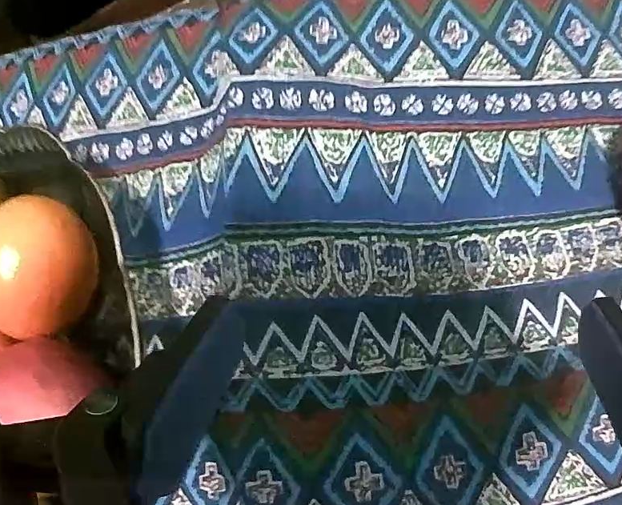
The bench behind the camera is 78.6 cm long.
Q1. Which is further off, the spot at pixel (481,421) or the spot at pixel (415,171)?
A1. spot at pixel (415,171)

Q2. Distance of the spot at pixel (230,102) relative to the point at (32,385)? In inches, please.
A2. 6.0

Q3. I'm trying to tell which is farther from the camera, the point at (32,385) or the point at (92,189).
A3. point at (92,189)

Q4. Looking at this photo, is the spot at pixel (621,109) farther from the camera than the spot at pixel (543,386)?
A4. Yes.

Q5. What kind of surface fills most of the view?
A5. It is a surface covered with a patterned cloth, mostly blue.

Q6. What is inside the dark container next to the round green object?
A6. The round object is orange, not green, and a pink object is next to it.

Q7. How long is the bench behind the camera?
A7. The bench is 78.6 cm long.

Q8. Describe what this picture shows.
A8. A gripper's dark fingers are over a blue cloth with zigzag and diamond patterns, with a dark container holding a round orange object and a pink object at the left.

